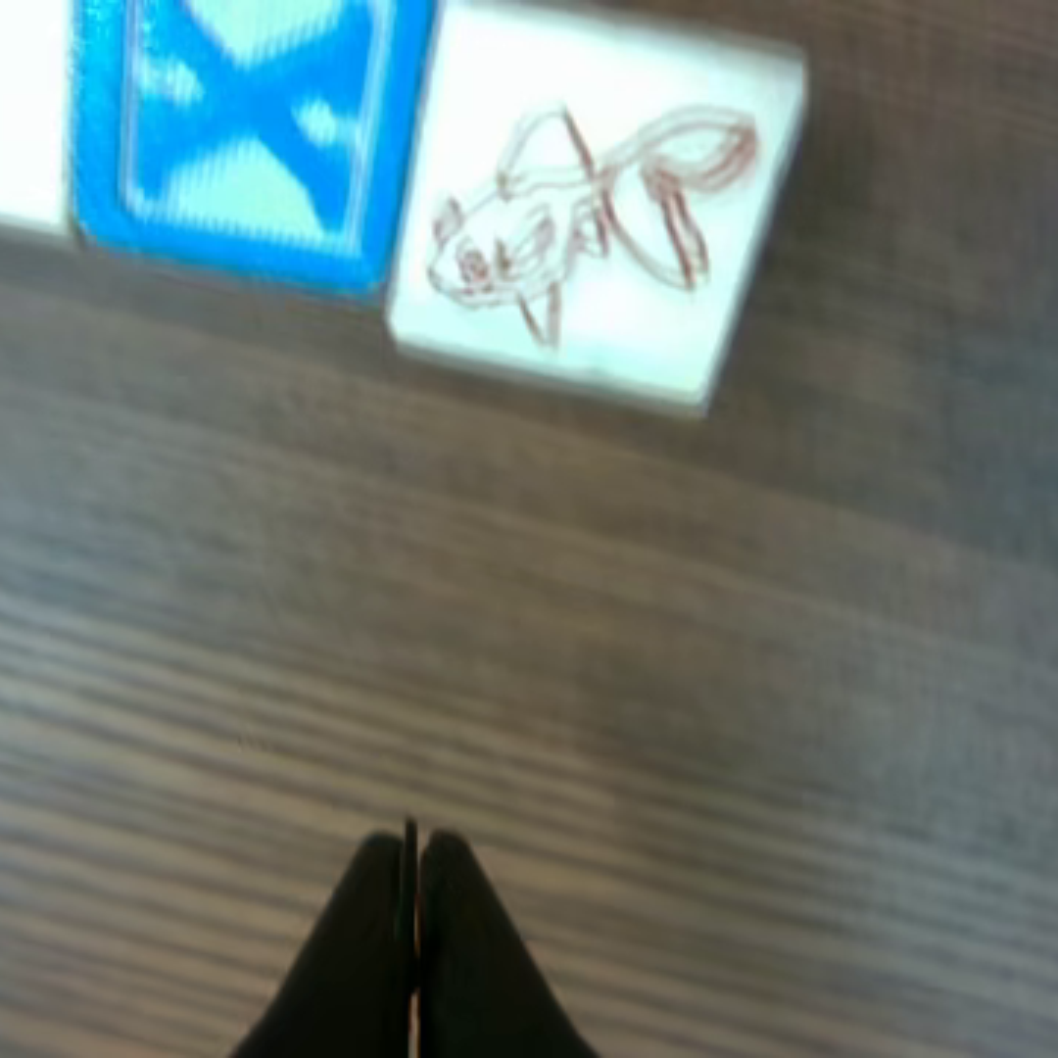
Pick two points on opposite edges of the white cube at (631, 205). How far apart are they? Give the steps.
Actual size ≈ 3.0 cm
Endpoints: (415, 162), (766, 233)
Size in the image = √((766 − 415)² + (233 − 162)²) = 358 px
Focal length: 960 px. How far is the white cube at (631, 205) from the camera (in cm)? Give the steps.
Distance = focal length × actual size ÷ size in the image = 960 × 3.0 ÷ 358 = 8.0 cm
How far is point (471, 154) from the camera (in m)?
0.080
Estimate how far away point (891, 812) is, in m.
0.139
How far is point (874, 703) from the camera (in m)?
0.132
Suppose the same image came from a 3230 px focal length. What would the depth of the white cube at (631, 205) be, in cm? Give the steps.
Distance = focal length × actual size ÷ size in the image = 3230 × 3.0 ÷ 358 = 27.1 cm
